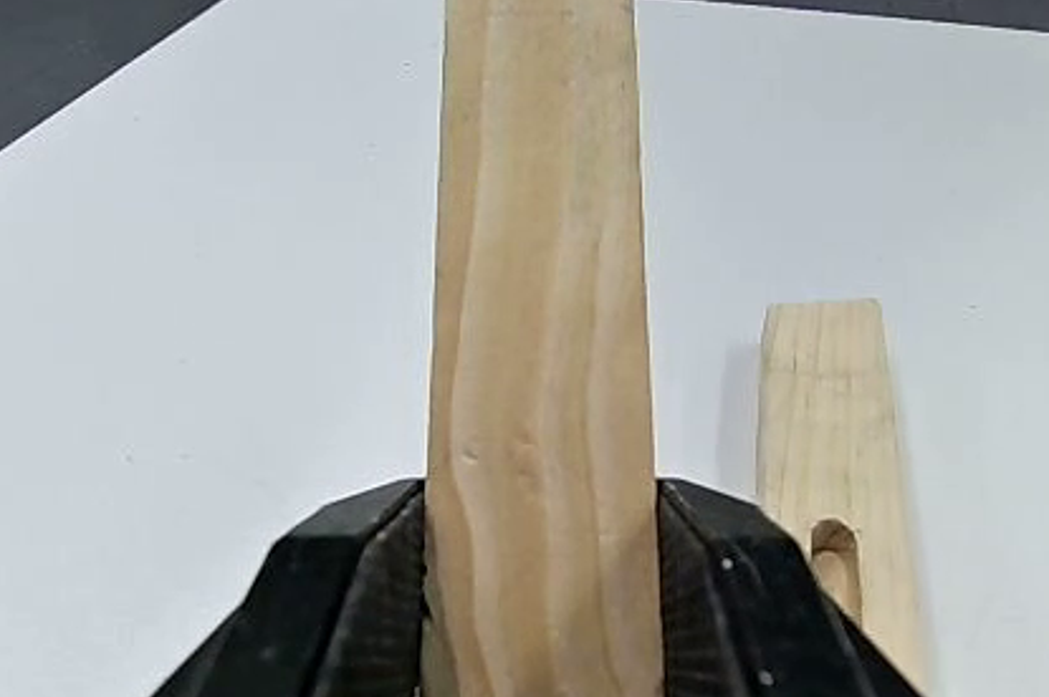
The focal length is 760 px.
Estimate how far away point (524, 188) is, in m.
0.102
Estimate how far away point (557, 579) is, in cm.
8.9
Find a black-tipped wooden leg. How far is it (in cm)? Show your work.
Position in the image: (539, 327)
Edge pixels: (433, 327), (648, 327)
Span in pixels = 648 - 433 = 215 px
True span ≈ 2.8 cm
Distance from the camera = focal length * true span / span in pixels = 760 * 2.8 / 215 = 9.9 cm
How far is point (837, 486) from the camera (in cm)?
21.6
